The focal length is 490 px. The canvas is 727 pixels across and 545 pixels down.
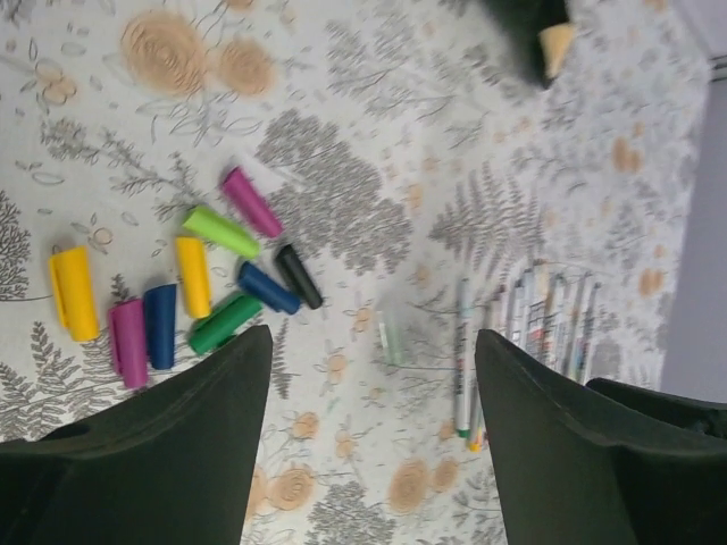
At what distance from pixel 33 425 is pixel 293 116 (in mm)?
200

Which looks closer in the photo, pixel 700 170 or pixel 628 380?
pixel 628 380

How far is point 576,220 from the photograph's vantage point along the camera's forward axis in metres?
0.494

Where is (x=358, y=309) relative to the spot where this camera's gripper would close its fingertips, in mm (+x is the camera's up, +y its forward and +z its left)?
(-4, 176, 7)

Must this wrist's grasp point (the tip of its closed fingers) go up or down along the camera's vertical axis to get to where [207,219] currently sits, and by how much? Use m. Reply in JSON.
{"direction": "up", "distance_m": 0.047}

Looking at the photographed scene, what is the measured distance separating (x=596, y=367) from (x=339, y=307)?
14.91 inches

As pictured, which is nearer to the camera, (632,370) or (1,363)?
(1,363)

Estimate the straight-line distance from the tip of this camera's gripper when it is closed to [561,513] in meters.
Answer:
0.079

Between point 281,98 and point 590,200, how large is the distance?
0.369 meters

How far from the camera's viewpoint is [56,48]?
213 mm

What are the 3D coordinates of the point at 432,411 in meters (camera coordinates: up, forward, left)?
(-0.109, 0.378, -0.054)

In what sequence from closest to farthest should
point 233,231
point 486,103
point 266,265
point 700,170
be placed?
point 233,231 → point 266,265 → point 486,103 → point 700,170

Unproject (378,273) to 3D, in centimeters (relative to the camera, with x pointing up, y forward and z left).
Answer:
(0.0, 33.3, -1.1)

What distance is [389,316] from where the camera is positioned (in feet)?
1.122

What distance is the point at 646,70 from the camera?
1.887 ft

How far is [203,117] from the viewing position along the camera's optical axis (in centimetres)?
25.3

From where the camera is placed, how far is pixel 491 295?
0.414 metres

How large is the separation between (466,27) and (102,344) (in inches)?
12.92

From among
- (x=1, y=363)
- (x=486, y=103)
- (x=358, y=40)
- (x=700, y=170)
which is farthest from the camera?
(x=700, y=170)

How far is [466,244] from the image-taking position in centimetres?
38.8

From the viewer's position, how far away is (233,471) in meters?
0.111

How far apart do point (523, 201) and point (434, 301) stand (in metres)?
0.138

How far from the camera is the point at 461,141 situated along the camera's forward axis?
376mm

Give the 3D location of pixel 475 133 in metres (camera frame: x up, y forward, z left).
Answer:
(0.111, 0.385, -0.089)

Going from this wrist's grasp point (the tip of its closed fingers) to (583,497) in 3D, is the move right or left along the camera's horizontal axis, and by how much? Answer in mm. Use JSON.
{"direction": "right", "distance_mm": 28}

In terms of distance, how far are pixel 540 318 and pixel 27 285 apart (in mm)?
391

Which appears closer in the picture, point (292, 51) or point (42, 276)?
point (42, 276)
